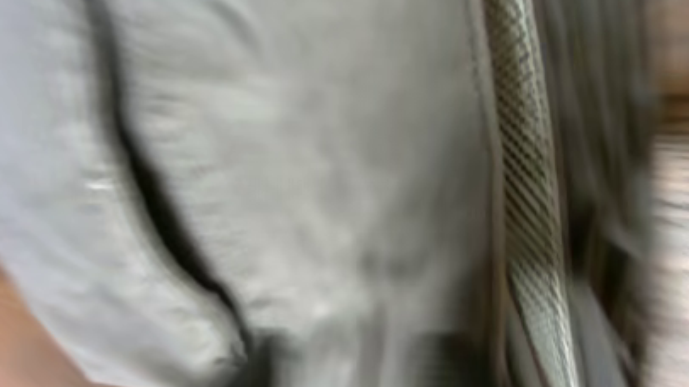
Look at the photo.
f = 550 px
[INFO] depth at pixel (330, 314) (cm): 16.3
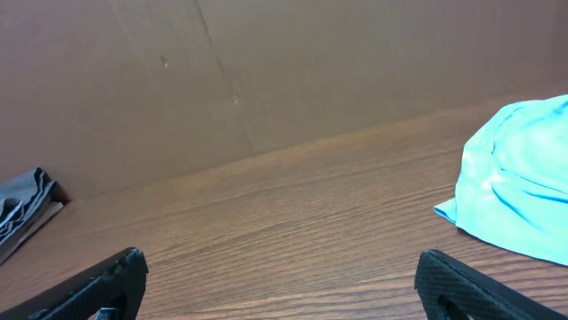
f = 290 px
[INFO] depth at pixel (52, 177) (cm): 66.6
